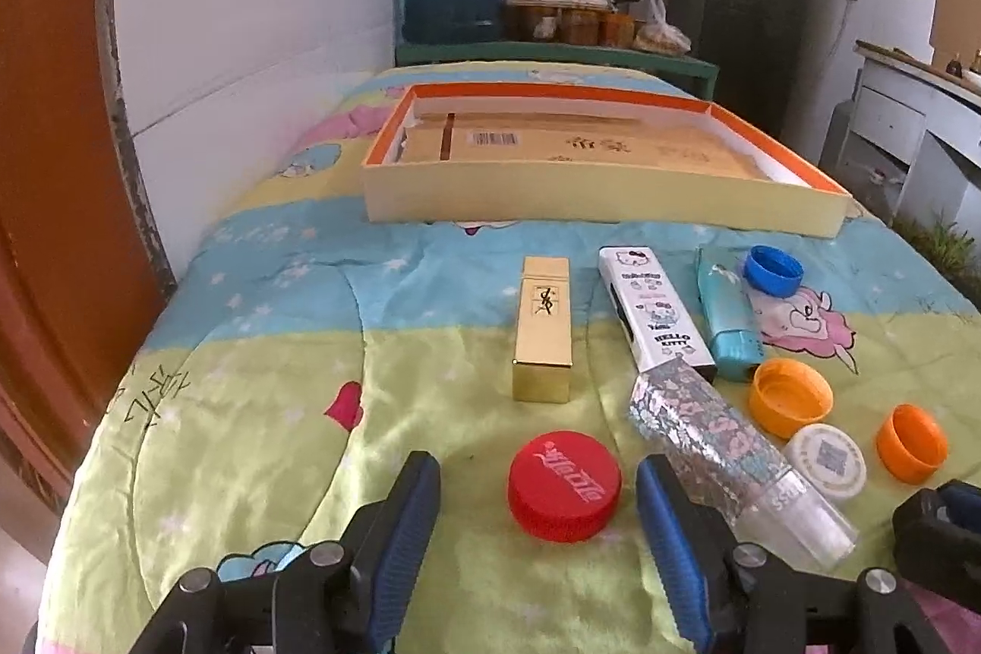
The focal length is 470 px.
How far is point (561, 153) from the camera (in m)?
0.304
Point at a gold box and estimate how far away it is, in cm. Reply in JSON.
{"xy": [544, 315], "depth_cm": 15.6}
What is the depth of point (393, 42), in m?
0.856
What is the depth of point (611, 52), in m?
0.958
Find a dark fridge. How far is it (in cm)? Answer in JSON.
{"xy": [763, 7], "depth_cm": 155.5}
